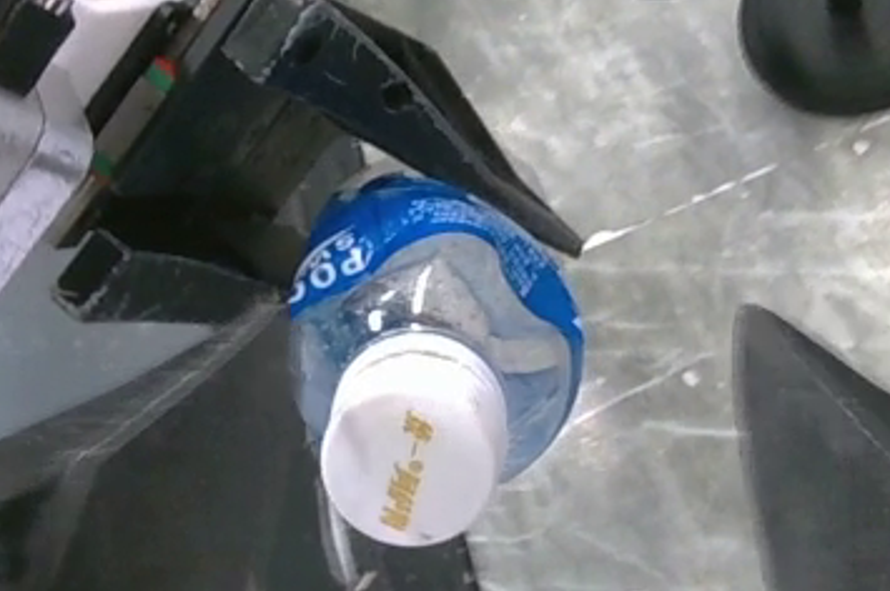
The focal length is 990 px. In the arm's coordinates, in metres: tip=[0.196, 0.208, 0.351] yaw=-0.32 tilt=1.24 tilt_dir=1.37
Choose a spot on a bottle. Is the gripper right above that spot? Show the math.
Bottle: pixel (434, 316)
Spot straight below the gripper: (781, 487)
Offset right in the image ≈ -0.025 m
Offset up in the image ≈ 0.010 m
Image right, in the arm's axes = (cos(yaw), sin(yaw)) = (cos(-0.32), sin(-0.32)) = (0.949, -0.315)
Image up, in the arm's axes = (-sin(yaw), cos(yaw)) = (0.315, 0.949)
Move = offset right × image right + offset up × image up = -0.025 × (0.949, -0.315) + 0.010 × (0.315, 0.949) = (-0.021, 0.017) m
Goal = tip + move = (0.196, 0.208) + (-0.021, 0.017) = (0.175, 0.225) m
Distance to move = √((-0.021)² + 0.017²) = 0.027 m
Lined up (within 0.02 m)? 0.027 ≥ 0.02, so no
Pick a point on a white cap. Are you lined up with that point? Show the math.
White cap: pixel (417, 436)
Spot straight below the gripper: (781, 487)
Offset right in the image ≈ -0.020 m
Offset up in the image ≈ -0.015 m (as if seen from straight overhead; perspective puts the point's pixel above the landing spot)
Image right, in the arm's axes = (cos(yaw), sin(yaw)) = (cos(-0.32), sin(-0.32)) = (0.949, -0.315)
Image up, in the arm's axes = (-sin(yaw), cos(yaw)) = (0.315, 0.949)
Move = offset right × image right + offset up × image up = -0.020 × (0.949, -0.315) + (-0.015) × (0.315, 0.949) = (-0.024, -0.008) m
Goal = tip + move = (0.196, 0.208) + (-0.024, -0.008) = (0.172, 0.200) m
Distance to move = √((-0.024)² + (-0.008)²) = 0.025 m
Lined up (within 0.02 m)? 0.025 ≥ 0.02, so no
